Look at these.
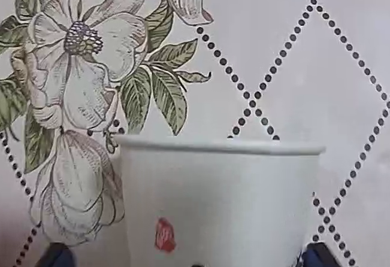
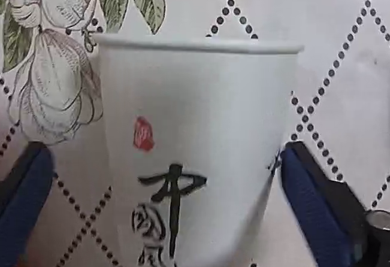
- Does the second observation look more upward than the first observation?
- No.
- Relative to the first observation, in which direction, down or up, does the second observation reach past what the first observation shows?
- Down.
